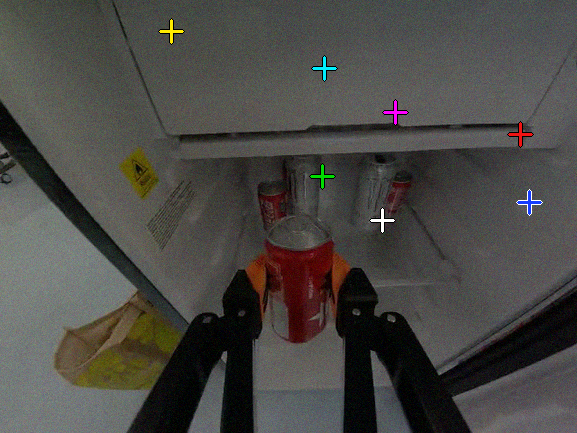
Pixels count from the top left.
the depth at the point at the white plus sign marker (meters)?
0.471
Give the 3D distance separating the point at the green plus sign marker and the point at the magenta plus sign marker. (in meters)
0.337
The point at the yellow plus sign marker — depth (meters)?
0.135
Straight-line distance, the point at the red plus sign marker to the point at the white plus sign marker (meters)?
0.283
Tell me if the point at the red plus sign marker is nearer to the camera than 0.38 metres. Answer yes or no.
Yes.
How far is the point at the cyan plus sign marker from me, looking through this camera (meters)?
0.156
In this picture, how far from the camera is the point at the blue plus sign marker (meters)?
0.243
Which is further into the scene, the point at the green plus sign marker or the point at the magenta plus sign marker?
point at the green plus sign marker
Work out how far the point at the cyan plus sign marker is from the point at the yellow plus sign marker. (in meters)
0.104
